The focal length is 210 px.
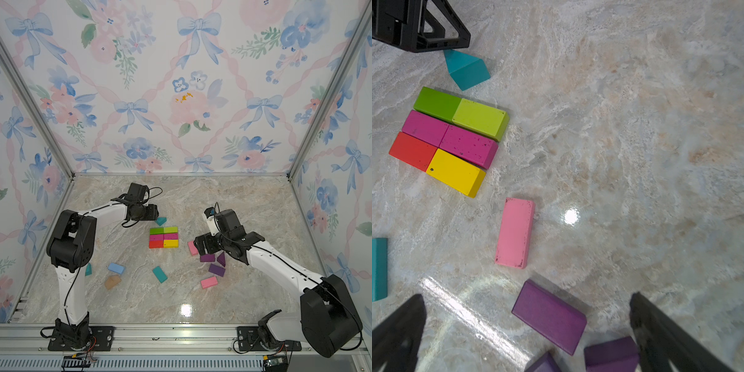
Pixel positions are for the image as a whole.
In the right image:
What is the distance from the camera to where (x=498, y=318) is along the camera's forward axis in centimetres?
19.3

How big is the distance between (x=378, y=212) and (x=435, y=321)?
0.138 m

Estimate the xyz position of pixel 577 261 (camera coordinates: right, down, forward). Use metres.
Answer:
(0.017, 0.066, 0.201)

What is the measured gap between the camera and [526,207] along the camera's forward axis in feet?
0.656

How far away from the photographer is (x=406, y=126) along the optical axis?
0.757 ft

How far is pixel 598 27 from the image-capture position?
256 mm

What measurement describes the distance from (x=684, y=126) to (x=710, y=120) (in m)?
0.024

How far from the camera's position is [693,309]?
188 mm

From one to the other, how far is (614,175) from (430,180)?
206mm

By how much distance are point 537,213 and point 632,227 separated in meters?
0.090

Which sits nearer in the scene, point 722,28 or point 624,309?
point 624,309

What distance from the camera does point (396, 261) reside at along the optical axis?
0.691 feet

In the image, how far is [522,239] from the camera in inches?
7.60

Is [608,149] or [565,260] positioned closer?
[565,260]

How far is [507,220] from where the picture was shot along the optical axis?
19.9 centimetres

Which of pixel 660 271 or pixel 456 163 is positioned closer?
pixel 660 271

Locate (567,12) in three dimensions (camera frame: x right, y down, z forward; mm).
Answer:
(10, -203, 265)
